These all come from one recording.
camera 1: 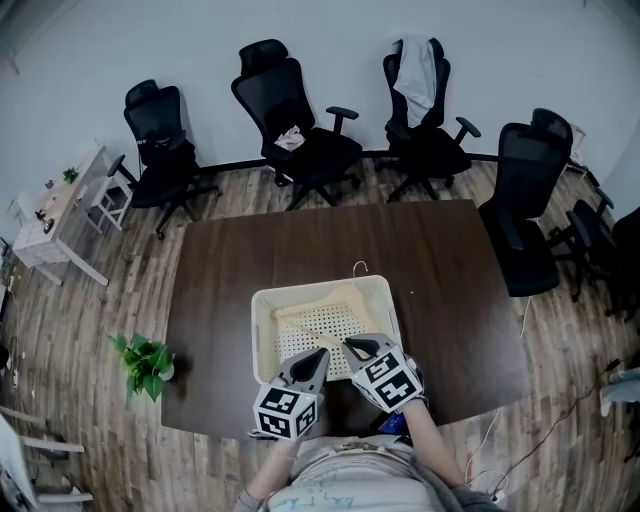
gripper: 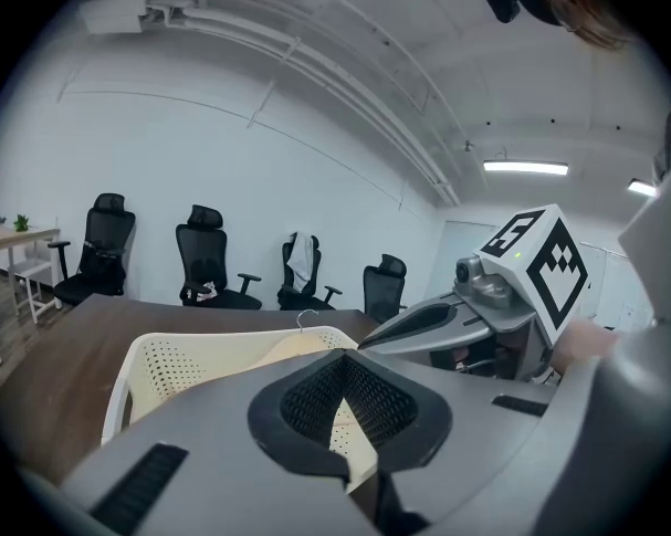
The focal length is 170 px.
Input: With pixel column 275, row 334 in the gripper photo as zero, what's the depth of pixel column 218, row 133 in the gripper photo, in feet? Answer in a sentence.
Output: Pixel column 218, row 133 in the gripper photo is farther by 2.9 feet.
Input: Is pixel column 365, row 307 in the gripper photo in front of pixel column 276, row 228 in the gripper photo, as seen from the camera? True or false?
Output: True
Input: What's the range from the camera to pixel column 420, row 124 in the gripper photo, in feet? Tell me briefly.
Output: Roughly 6.9 feet.
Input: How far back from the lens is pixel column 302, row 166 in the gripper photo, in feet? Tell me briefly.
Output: Depth: 5.5 feet.
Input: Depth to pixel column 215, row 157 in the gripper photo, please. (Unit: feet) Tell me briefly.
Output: Roughly 4.0 feet from the viewpoint.
